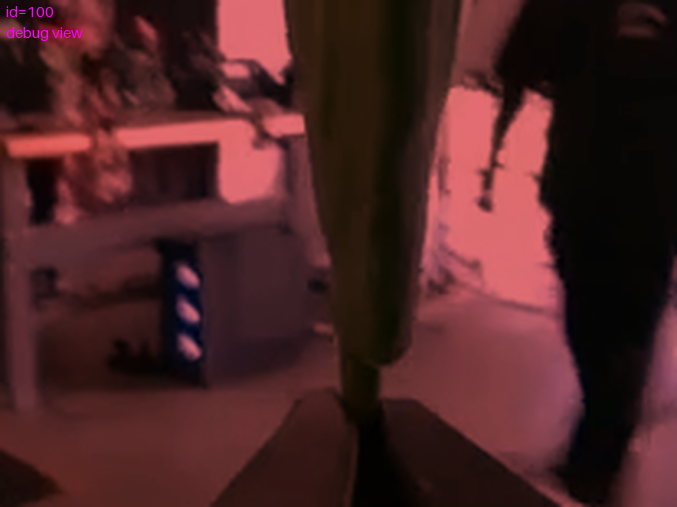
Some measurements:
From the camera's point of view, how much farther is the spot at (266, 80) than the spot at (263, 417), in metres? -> approximately 0.78 meters
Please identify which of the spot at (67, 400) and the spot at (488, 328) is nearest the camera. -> the spot at (67, 400)
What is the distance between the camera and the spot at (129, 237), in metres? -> approximately 3.40 meters
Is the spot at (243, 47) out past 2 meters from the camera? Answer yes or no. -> yes
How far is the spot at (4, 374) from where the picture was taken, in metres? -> approximately 3.30 meters
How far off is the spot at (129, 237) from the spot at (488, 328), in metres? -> approximately 1.51 meters
